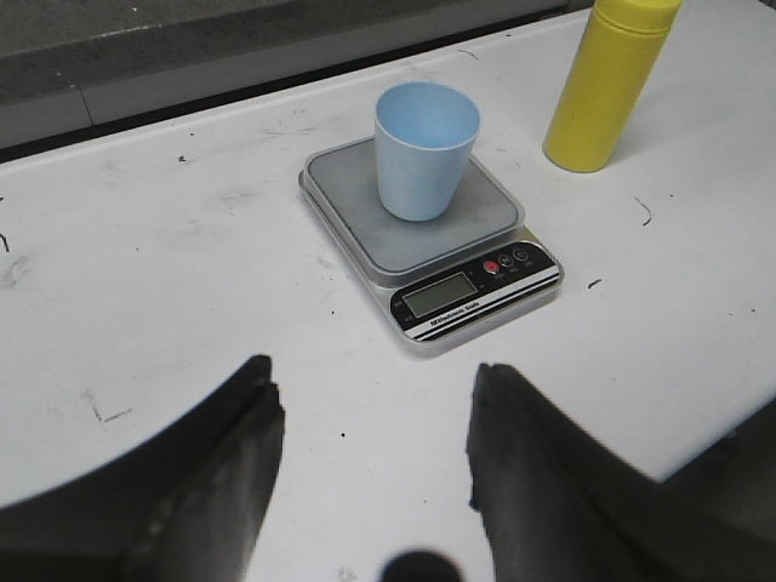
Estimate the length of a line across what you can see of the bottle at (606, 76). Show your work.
Physical size ≈ 6.1 cm
Edges: (574, 61), (640, 92)
Size in pixels = √((640 - 574)² + (92 - 61)²) = 73 px
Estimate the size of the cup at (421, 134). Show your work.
Physical size ≈ 10.1 cm
Edges: (395, 214), (438, 83)
Size in pixels = √((438 - 395)² + (214 - 83)²) = 138 px
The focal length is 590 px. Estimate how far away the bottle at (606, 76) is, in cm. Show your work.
Depth = focal length · physical size / size in pixels = 590 · 6.1 / 73 = 49.3 cm
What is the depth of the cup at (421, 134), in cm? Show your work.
Depth = focal length · physical size / size in pixels = 590 · 10.1 / 138 = 43.2 cm
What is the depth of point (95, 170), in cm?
52.3
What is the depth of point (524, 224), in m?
0.523
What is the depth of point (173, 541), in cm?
6.6
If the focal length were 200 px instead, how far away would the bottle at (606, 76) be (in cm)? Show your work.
Depth = focal length · physical size / size in pixels = 200 · 6.1 / 73 = 16.7 cm
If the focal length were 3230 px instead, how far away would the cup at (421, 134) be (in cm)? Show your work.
Depth = focal length · physical size / size in pixels = 3230 · 10.1 / 138 = 236.4 cm
